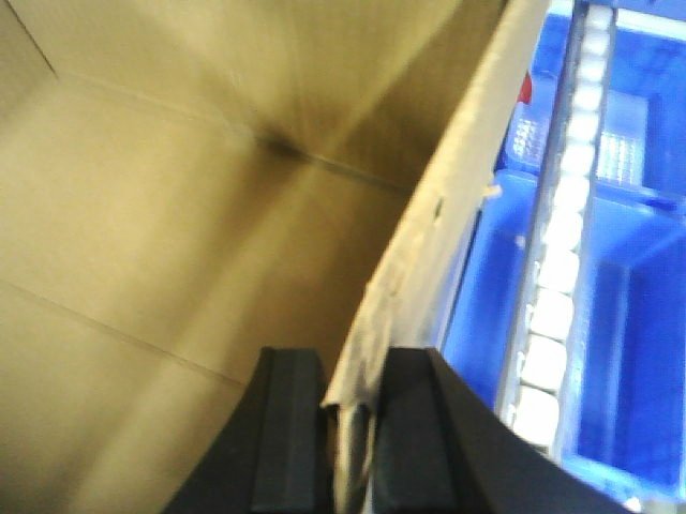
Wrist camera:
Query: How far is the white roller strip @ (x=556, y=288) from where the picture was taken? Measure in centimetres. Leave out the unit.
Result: 35.6
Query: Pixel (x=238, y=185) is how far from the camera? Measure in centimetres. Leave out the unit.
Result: 34.8
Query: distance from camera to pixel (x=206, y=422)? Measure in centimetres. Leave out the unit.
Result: 28.1
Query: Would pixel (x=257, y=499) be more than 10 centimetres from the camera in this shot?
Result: No.
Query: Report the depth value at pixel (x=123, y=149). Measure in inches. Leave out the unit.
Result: 14.1
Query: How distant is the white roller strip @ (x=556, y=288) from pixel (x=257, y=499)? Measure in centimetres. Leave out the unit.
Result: 32.4
